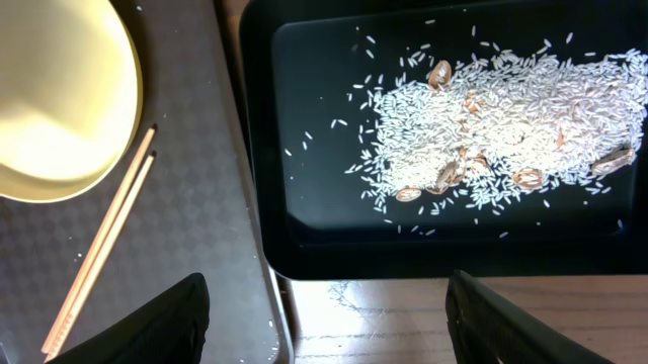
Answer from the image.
[request] L/R offset to the yellow plate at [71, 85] from the tips (metres)? Digits only. Count right as positive.
[reply] -0.196
[request] L/R offset to the black tray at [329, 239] from the tips (metres)? Digits only. Use signs: + is right.
[reply] 0.006
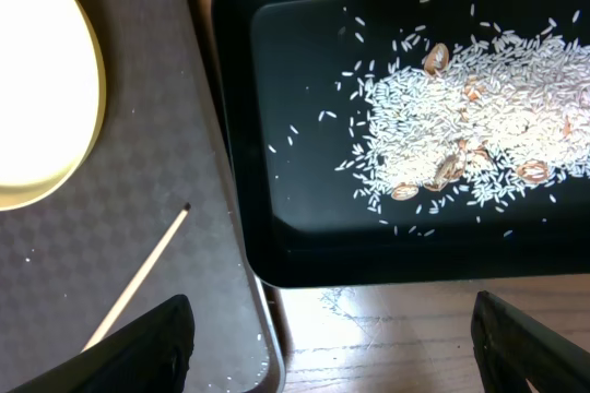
[request] L/R offset to the yellow plate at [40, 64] from the tips (metres)? Digits only. Positive means right.
[reply] -0.196
[request] L/R offset to the black tray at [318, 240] from the tips (metres)? Digits only. Count right as positive.
[reply] -0.006
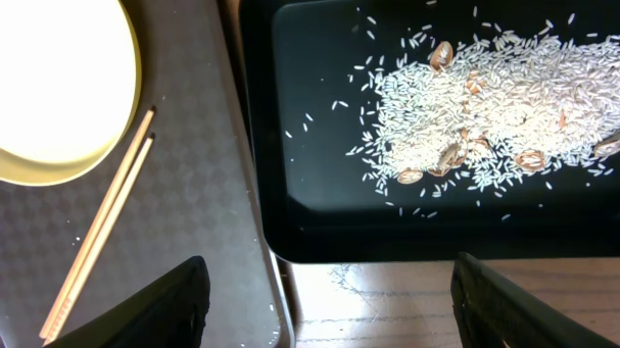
[request] L/R offset to the yellow plate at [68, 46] from the tips (metres)? Digits only. Positive means right.
[reply] -0.195
[request] L/R offset to the black tray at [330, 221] from the tips (metres)? Digits only. Count right as positive.
[reply] 0.004
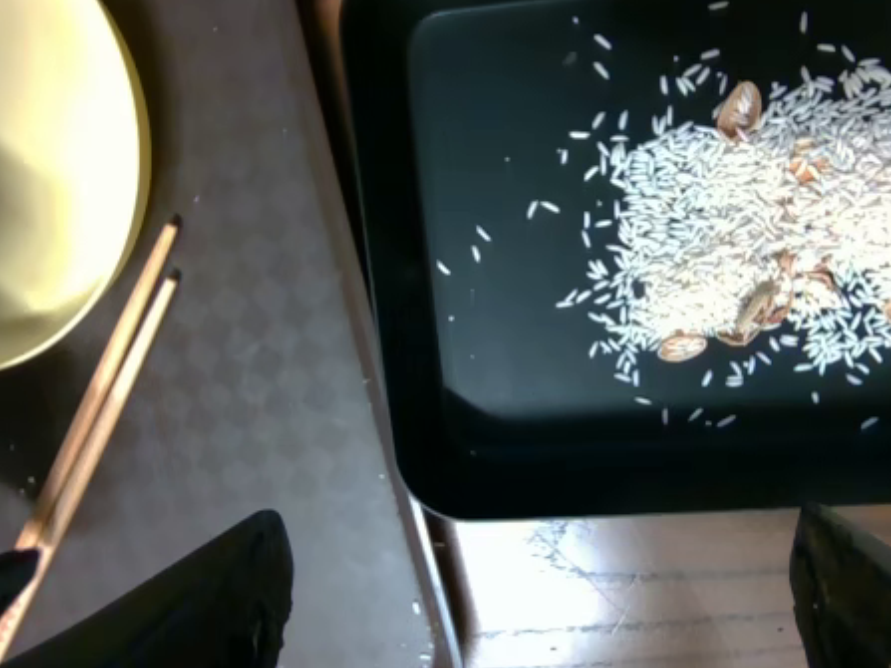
[request] L/R offset to the yellow plate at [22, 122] from the tips (metres)? Digits only. Use signs: + is right.
[reply] -0.197
